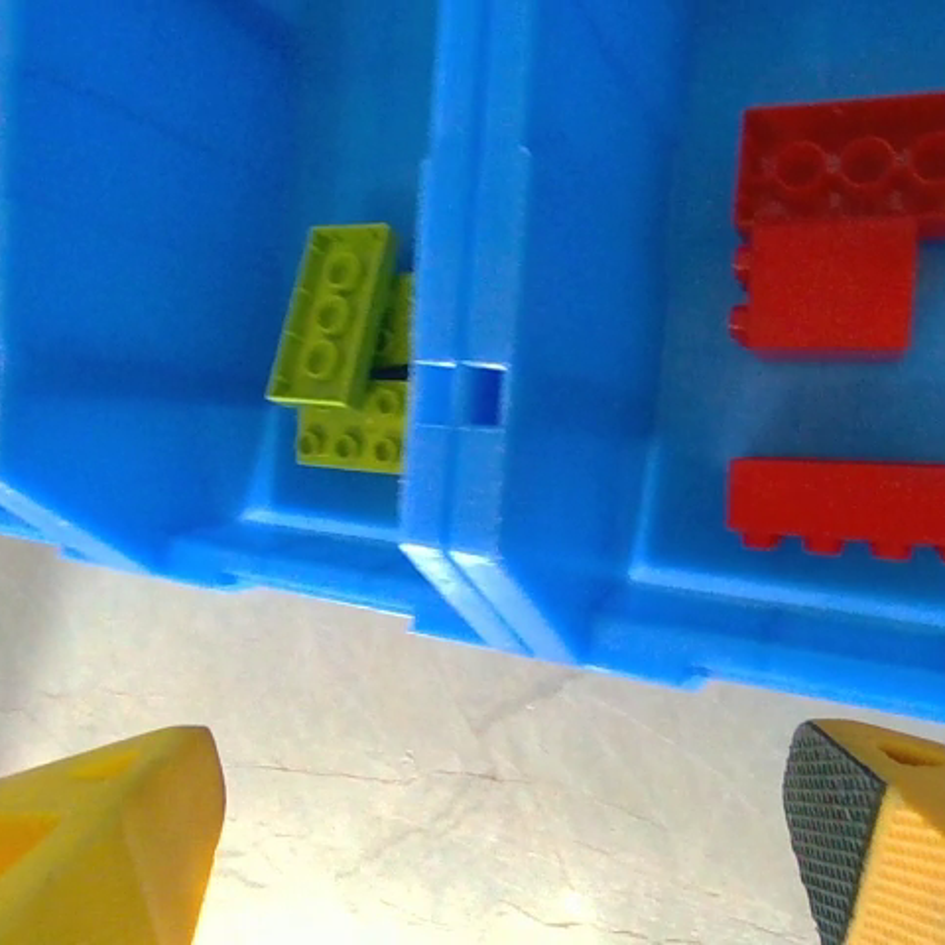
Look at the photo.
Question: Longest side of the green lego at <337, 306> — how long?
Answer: 0.064 m

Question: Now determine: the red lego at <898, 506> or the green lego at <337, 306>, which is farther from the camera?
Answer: the green lego

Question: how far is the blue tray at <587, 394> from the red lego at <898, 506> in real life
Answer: 0.080 m

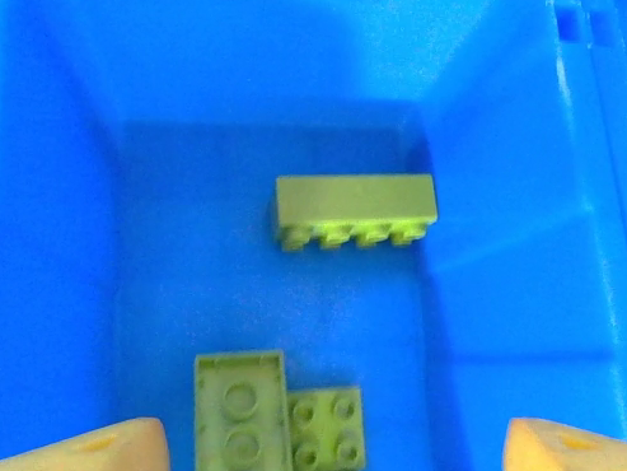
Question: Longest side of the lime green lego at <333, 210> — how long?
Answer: 0.064 m

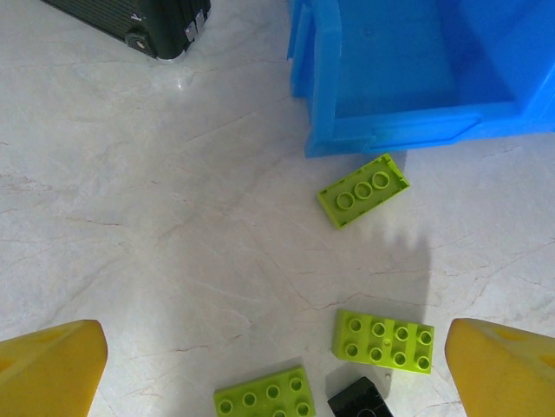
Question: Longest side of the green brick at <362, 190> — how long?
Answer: 0.065 m

